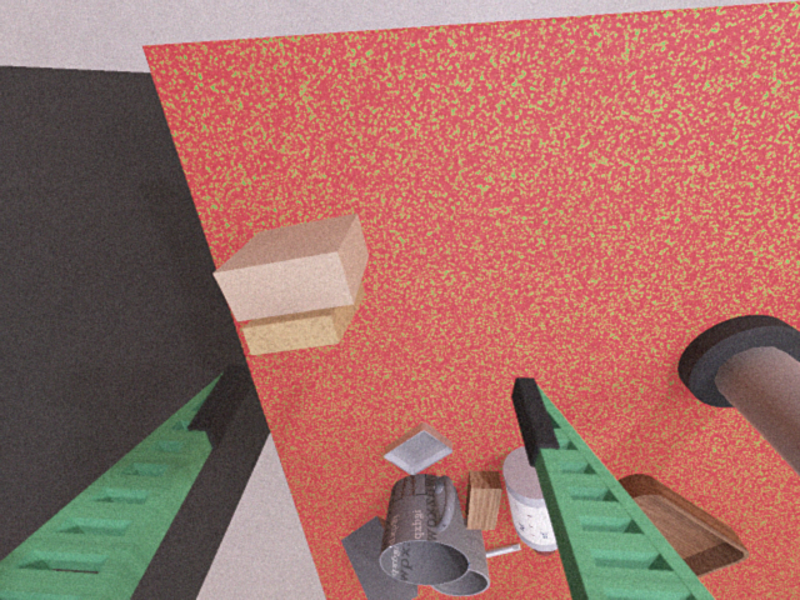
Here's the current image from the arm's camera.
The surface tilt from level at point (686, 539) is 0 deg.
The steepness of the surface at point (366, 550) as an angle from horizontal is 44 deg.
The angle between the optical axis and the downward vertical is 31 deg.
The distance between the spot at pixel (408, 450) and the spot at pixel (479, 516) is 12.3 centimetres.
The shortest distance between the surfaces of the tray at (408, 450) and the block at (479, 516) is 4.7 centimetres.
